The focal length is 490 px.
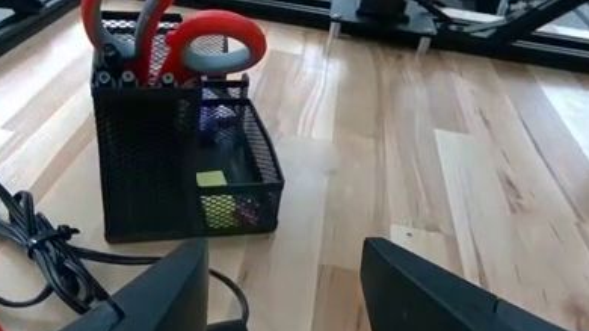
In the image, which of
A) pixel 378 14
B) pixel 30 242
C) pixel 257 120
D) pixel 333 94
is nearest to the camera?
pixel 30 242

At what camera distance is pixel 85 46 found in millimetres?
485

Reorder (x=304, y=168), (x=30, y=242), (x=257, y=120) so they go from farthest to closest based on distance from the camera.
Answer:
(x=304, y=168) → (x=257, y=120) → (x=30, y=242)

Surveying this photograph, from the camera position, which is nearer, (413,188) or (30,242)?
(30,242)

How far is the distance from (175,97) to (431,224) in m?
0.194

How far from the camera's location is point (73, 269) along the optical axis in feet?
0.764

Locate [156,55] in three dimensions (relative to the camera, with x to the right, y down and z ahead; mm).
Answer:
(-66, -52, 227)

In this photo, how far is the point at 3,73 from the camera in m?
0.416

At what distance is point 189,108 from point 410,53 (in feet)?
1.335

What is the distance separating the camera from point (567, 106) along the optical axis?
525 millimetres

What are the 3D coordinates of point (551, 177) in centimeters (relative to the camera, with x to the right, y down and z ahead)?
(20.4, 1.0, 40.9)

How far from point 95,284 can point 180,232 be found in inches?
2.42

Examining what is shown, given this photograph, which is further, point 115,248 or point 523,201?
point 523,201

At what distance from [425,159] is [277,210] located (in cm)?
16.0

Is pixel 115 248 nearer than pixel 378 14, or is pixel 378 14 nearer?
pixel 115 248

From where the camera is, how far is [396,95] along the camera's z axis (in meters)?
0.490

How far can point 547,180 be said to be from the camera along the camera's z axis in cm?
40.4

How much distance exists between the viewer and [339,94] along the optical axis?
47.6 centimetres

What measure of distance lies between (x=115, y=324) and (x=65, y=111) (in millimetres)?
364

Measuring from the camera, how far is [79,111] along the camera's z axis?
0.385m

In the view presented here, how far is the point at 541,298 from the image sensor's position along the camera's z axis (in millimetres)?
296

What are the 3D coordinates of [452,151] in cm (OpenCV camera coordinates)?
(12.9, -1.1, 41.8)

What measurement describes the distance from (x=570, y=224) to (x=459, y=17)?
35.4 cm
